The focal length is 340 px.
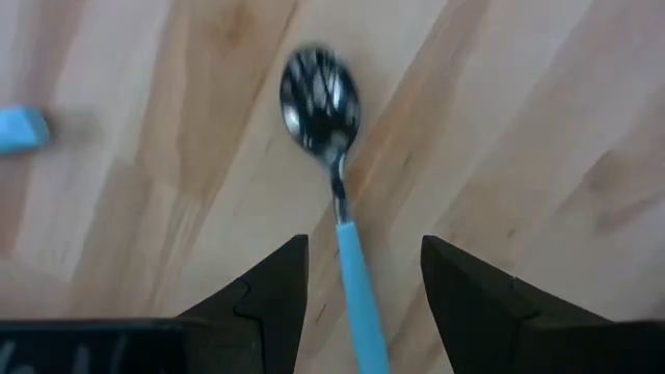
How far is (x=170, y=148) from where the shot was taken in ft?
0.446

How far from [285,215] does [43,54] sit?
0.354ft

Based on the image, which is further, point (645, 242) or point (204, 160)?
point (645, 242)

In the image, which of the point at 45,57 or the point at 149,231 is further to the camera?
the point at 149,231

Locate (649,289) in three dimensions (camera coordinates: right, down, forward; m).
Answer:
(0.160, 0.050, 0.170)

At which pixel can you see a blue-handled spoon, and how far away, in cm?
(336,187), 13.6 cm

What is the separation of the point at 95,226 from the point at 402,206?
135 mm

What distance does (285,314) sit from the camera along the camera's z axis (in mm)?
74

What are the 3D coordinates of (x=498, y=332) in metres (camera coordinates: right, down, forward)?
(0.032, 0.028, 0.066)

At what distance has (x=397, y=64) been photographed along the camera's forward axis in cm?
12.8

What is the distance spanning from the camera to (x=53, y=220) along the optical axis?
14.5 centimetres

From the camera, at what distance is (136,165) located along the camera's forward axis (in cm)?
13.8

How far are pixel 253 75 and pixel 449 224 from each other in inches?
4.13

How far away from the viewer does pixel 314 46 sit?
0.409 ft

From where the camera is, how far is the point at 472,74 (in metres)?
0.130

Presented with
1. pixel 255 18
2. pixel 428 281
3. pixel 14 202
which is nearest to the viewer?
pixel 428 281

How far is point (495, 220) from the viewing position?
153 mm

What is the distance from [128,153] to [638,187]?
0.726ft
